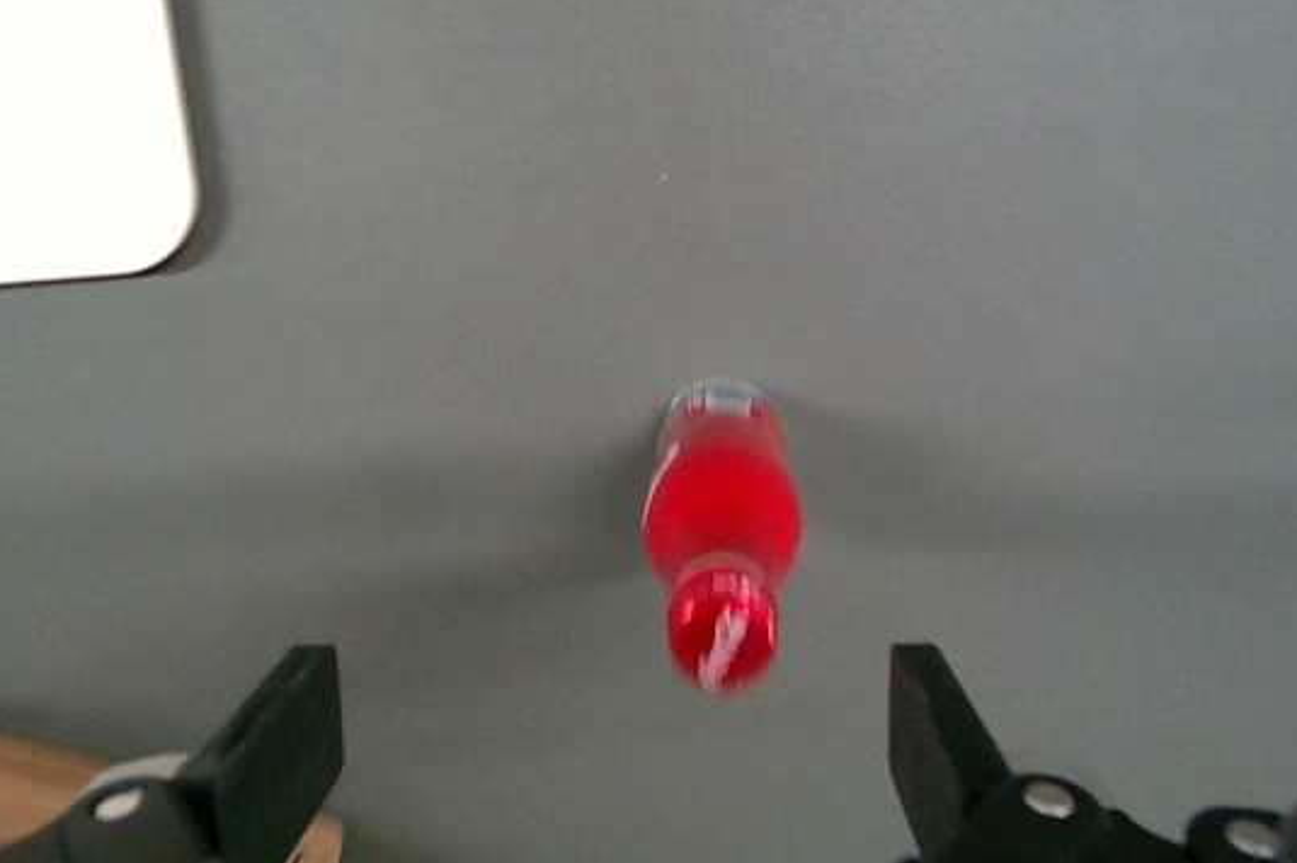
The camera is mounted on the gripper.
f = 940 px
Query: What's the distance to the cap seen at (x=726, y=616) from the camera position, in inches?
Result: 8.9 in
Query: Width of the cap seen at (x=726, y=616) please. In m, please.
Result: 0.026 m
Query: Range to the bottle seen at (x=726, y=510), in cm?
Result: 27.2 cm
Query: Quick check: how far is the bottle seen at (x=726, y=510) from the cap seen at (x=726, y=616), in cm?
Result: 5.0 cm
